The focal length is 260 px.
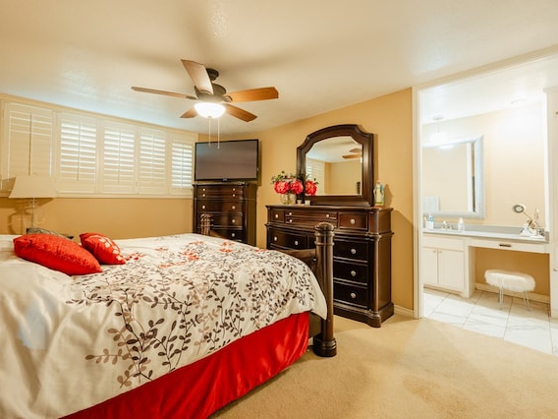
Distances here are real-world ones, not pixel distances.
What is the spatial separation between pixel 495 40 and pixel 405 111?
3.08ft

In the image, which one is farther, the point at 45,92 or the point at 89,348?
the point at 45,92

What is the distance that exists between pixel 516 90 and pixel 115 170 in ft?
17.3

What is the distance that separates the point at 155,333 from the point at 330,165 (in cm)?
302

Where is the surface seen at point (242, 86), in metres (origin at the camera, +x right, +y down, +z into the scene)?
(-0.41, -1.36, 2.89)

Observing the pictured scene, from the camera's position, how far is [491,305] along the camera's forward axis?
11.0ft

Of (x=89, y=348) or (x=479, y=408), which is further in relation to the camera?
(x=479, y=408)

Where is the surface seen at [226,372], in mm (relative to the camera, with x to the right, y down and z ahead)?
(-309, 948, 1527)

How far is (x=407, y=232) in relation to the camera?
9.95ft

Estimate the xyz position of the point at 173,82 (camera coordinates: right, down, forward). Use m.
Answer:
(-1.12, -1.34, 2.75)

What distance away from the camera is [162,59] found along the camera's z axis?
232cm

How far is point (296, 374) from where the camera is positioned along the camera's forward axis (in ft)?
6.18

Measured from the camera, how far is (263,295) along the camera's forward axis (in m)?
1.67

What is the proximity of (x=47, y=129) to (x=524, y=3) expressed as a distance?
4812 millimetres

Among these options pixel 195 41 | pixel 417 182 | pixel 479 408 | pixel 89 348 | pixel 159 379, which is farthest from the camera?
pixel 417 182

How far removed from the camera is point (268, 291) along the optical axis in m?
1.71

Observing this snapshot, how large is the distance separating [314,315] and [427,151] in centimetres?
357

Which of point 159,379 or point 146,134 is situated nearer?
point 159,379

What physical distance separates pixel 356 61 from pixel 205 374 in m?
2.67

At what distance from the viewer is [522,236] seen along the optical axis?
10.9 feet

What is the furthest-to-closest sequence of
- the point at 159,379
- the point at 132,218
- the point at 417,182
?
the point at 132,218 > the point at 417,182 > the point at 159,379

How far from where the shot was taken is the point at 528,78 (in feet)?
9.11

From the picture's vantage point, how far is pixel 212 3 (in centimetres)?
169
